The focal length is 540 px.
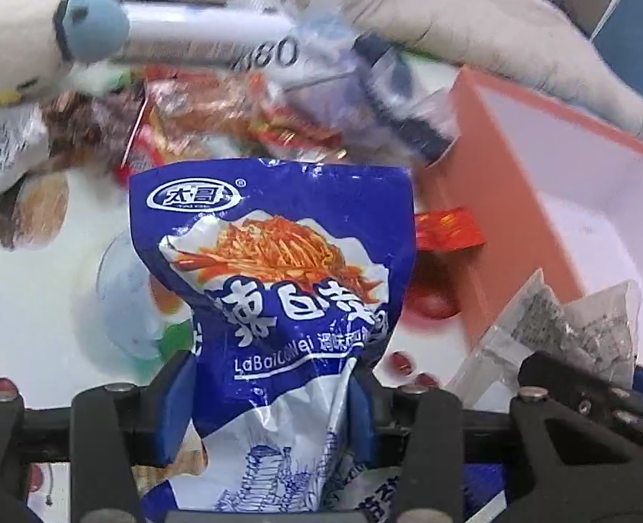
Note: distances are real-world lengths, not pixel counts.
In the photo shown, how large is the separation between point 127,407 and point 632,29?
204.5 centimetres

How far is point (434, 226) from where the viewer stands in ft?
1.420

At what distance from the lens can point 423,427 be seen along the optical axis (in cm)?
9.1

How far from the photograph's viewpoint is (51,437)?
0.087 m

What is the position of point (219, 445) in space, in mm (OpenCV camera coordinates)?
(-26, 49, 135)

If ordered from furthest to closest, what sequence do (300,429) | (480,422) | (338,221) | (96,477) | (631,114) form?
(631,114), (338,221), (300,429), (480,422), (96,477)

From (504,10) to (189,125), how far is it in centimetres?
77.1

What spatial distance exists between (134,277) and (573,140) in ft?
1.601

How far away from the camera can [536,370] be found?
0.594 ft

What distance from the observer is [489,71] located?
789mm

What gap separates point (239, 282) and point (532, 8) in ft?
3.756

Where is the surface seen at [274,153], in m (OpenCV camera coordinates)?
(-0.036, -0.084, 0.411)

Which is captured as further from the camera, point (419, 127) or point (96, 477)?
point (419, 127)

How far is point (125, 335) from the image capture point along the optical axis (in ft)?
1.016

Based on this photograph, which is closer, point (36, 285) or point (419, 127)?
point (36, 285)

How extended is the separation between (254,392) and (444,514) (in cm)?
8.4

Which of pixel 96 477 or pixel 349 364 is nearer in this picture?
pixel 96 477

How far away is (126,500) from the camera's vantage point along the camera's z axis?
64 millimetres

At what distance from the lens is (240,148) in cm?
41.8

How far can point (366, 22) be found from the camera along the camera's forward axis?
708 millimetres

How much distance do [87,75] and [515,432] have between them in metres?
0.499

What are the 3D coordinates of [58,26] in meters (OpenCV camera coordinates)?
(-0.203, -0.184, 0.356)

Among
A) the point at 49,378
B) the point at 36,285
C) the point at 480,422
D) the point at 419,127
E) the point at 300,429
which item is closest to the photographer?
the point at 480,422
